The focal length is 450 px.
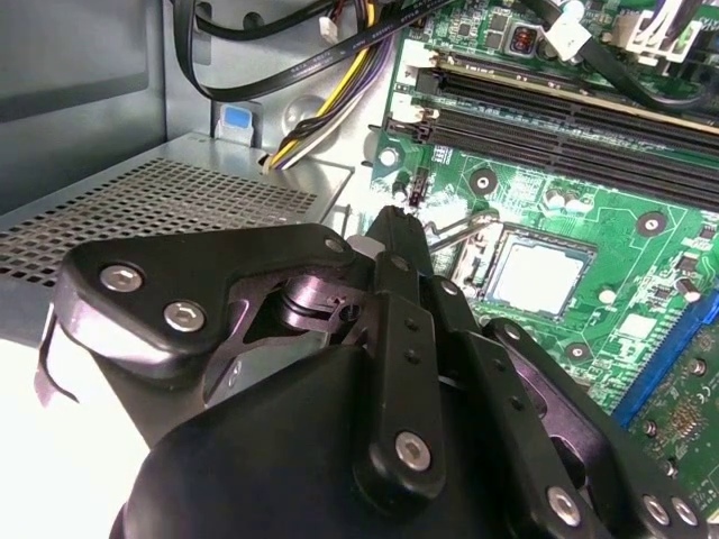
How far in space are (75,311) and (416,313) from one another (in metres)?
0.07

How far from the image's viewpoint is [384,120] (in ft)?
0.63

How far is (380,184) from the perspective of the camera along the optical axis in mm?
208

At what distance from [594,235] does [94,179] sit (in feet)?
0.68

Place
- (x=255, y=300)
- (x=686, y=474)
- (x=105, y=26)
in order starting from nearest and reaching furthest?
(x=255, y=300), (x=105, y=26), (x=686, y=474)

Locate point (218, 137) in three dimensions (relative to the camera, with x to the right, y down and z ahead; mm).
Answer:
(-70, -65, 221)

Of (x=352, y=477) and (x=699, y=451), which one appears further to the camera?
(x=699, y=451)

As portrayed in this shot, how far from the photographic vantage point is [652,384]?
0.722 feet

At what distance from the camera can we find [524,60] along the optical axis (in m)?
0.17

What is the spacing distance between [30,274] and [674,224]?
0.771 ft

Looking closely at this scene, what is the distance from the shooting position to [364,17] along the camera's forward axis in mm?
166

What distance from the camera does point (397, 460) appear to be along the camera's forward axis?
0.199 ft

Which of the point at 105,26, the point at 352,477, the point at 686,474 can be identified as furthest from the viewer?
the point at 686,474

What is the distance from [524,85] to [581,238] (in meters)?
0.09

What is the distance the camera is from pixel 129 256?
76 mm

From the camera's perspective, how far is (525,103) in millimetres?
174

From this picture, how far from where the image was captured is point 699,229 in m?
0.19

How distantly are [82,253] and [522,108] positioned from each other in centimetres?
16.4

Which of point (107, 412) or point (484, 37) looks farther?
point (484, 37)

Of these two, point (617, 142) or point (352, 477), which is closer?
point (352, 477)

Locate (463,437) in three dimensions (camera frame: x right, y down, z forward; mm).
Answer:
(19, 31, 81)

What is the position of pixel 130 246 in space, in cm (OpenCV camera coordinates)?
(-4.0, -0.4, 7.8)

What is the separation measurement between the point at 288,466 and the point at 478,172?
16.5cm
